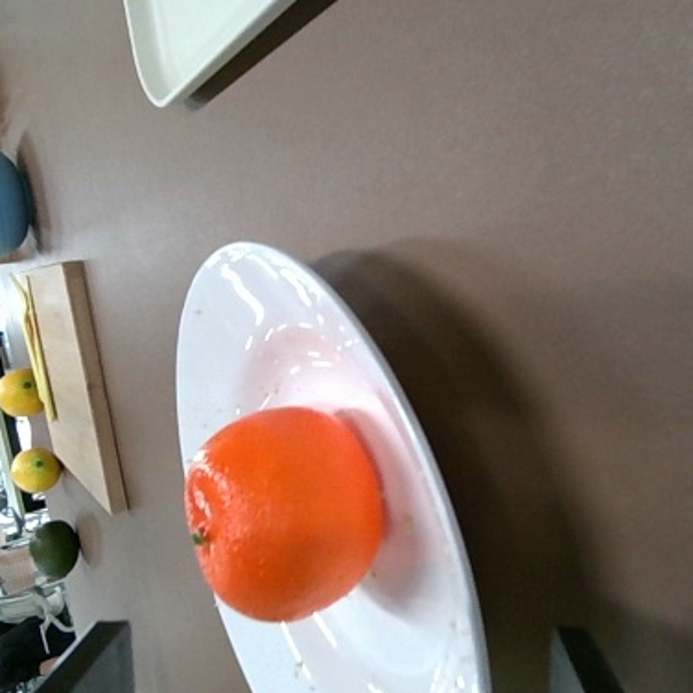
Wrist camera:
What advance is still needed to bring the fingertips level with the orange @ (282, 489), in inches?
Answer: 2.8 inches
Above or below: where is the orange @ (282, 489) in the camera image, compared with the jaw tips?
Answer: above
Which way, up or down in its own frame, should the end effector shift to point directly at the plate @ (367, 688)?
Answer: down
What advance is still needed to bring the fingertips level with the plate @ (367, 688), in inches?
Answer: 4.1 inches
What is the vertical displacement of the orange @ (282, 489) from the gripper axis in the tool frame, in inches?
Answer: up 0.7 inches
